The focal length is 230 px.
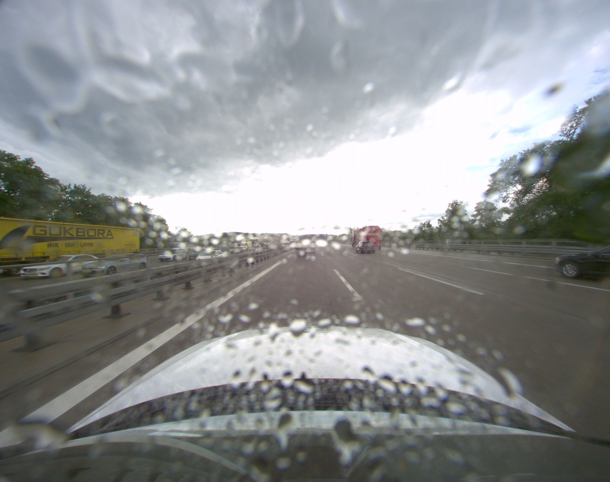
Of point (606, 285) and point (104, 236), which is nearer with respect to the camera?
point (606, 285)

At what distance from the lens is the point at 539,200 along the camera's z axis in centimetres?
2488

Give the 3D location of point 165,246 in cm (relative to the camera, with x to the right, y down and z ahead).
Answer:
(-4487, 203, 7135)

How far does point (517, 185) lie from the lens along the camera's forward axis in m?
28.3

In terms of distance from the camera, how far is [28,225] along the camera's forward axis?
17109 millimetres

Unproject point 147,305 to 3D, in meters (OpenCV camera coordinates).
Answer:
(-3.65, 1.48, 5.16)

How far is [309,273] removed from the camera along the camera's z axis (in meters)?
10.3

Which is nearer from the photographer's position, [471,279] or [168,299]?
[168,299]

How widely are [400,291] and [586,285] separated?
5.84 metres

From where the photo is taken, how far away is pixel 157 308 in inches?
194

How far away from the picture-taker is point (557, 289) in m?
6.48

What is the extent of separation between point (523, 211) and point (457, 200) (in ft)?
116

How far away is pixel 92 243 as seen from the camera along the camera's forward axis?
72.2ft

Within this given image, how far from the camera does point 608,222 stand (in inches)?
603

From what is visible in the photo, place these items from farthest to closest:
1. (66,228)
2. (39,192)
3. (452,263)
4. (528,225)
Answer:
(39,192) > (528,225) > (66,228) > (452,263)

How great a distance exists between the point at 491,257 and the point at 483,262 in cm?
504

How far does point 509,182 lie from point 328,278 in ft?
109

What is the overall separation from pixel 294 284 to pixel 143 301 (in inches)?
168

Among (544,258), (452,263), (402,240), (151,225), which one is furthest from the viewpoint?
(151,225)

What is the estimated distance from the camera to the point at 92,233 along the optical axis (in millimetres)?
22048

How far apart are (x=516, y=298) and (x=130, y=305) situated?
9024 millimetres

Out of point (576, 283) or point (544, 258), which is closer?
point (576, 283)

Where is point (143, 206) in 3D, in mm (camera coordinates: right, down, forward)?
(-42335, -8448, 58165)
